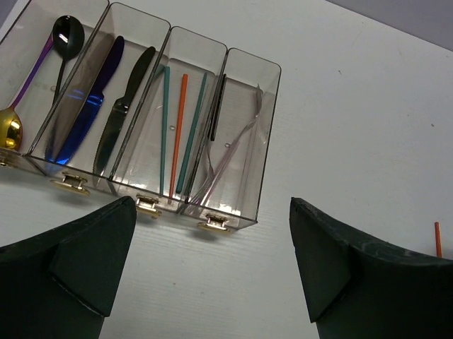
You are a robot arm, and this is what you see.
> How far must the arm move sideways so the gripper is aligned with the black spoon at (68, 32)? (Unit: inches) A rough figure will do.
left 8 in
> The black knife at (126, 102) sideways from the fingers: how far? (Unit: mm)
left 122 mm
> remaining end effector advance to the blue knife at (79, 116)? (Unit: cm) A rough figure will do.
19 cm
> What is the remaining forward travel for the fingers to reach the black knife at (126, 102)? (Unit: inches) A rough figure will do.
9 in
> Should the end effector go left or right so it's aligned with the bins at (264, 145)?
right
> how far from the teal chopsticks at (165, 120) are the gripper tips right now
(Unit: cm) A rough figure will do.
25 cm
